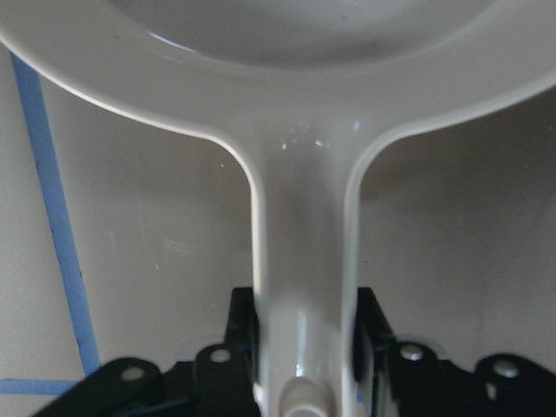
Question: Tell me the distance between the camera and the surface at [161, 174].
Answer: 20.7 centimetres

Question: Say how far the surface at [423, 261] is from the surface at [331, 276].
Answer: 8.0 centimetres

Question: What's the range from the camera to the surface at [5, 97]?
Answer: 19.8 centimetres

Question: What's the distance from my viewpoint to the surface at [335, 170]?
Answer: 14.8 centimetres

Question: What distance separates the surface at [415, 158] from the surface at [5, 97]?
Answer: 16.9 centimetres

Question: The surface at [415, 158] is how far from the camera?
Answer: 19.9 centimetres

